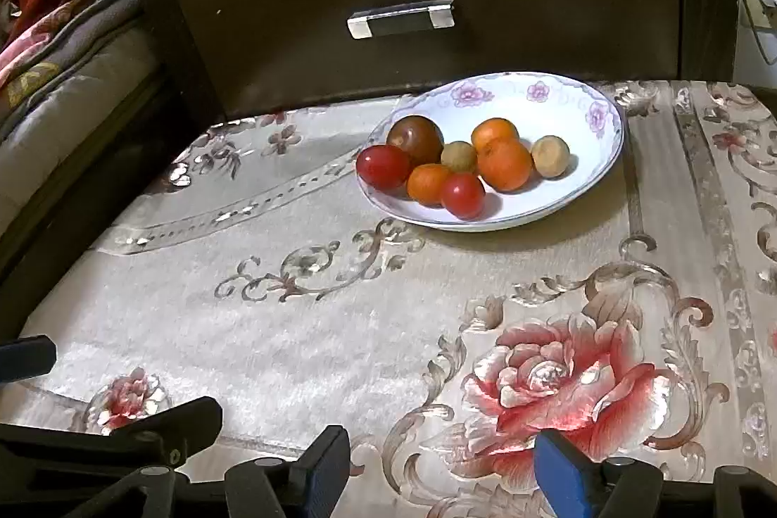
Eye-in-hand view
**Does the orange fruit at (505, 160) measure less than 7 cm from side to side? (Y/N)**
Y

**What depth does the camera see the orange fruit at (505, 160) at? Measure in centimetres. Round it.**
32 cm

**Give the depth of the floral plate at (540, 103) relative to the camera. Measure in centimetres. Round it.**
38 cm

